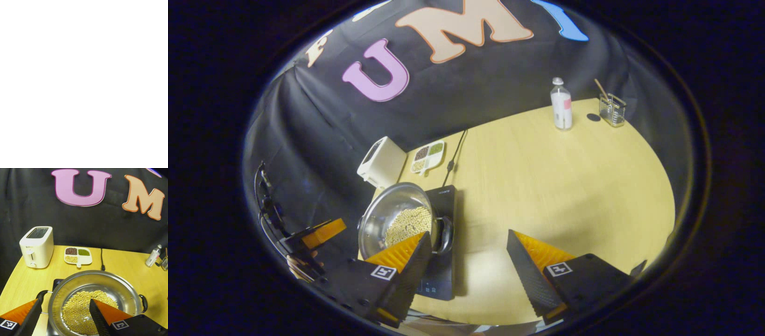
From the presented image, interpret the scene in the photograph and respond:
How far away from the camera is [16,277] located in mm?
348

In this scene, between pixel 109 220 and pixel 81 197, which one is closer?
pixel 81 197

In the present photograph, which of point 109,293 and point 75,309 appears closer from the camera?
point 75,309

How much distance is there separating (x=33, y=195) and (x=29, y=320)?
616mm

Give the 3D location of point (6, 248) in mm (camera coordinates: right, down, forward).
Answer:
(-533, -43, 519)

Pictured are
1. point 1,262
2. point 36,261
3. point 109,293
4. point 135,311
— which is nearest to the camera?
point 135,311

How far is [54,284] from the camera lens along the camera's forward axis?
1.131ft

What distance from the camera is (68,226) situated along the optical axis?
552 mm

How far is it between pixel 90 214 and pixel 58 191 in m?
0.230

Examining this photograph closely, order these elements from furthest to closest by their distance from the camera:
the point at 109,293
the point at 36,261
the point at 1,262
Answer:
the point at 1,262
the point at 36,261
the point at 109,293

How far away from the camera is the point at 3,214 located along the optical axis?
1.309 ft

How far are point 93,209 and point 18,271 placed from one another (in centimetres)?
54.6

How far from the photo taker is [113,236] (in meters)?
0.608

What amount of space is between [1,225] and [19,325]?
64.4cm

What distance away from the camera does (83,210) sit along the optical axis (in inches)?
19.58

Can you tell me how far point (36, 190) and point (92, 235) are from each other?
0.466m

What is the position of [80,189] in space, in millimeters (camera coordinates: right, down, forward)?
(2, -379, 415)

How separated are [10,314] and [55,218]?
1.815 feet

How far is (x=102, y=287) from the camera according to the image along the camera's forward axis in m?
0.321

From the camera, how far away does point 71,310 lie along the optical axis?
0.788ft

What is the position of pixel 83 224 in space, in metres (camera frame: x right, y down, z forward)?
(-0.001, -0.182, 0.552)

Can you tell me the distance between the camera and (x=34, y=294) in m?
0.305

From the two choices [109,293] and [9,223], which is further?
[9,223]
